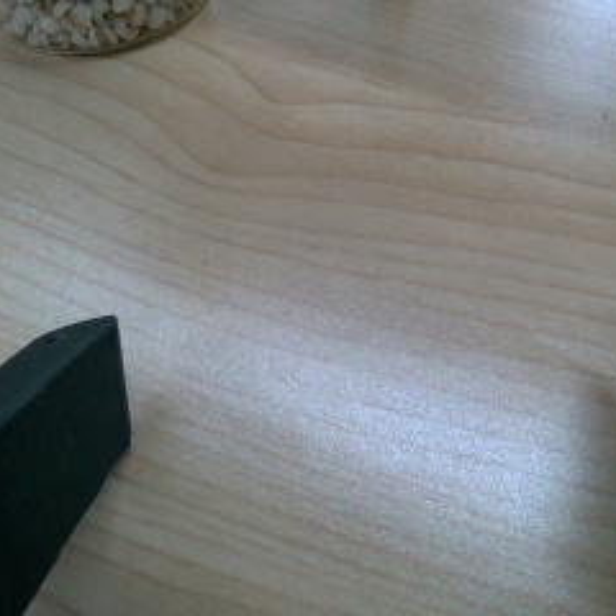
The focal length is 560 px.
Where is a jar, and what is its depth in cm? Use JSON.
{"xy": [60, 26], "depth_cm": 13.6}
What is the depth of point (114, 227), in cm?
12.0
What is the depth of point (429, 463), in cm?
9.7
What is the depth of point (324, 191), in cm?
12.4
